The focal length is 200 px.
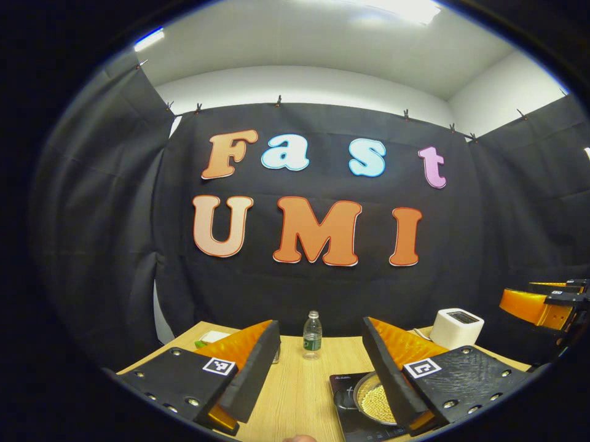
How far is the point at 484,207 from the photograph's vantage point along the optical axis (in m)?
0.754

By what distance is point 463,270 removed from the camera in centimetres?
75.5

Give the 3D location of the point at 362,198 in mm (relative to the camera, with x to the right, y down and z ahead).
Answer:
(296, -114, 821)

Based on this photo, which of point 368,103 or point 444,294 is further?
point 368,103

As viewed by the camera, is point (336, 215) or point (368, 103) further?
point (368, 103)

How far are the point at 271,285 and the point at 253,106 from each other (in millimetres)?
1072

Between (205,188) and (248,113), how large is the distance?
0.522 metres

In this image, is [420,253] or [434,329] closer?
[434,329]

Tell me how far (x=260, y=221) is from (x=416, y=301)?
877 mm

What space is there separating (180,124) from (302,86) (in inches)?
38.77

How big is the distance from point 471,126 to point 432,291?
1.623 meters

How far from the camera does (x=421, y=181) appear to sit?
80.4 centimetres

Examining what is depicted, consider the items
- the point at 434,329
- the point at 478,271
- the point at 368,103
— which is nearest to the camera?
the point at 434,329

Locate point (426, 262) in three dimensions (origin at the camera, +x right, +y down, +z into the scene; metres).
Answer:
(0.631, 0.231, 0.780)

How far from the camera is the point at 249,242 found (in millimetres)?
849

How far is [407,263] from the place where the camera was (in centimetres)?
78.5

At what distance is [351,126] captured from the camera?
2.856ft

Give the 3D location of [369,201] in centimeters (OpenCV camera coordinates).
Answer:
(32.4, -9.9, 81.6)

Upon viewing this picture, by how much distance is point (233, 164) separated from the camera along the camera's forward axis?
88.5cm

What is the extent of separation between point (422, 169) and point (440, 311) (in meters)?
0.770

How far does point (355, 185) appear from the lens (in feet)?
2.718

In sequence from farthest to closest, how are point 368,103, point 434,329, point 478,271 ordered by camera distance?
point 368,103 > point 478,271 > point 434,329

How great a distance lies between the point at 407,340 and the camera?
0.089 meters
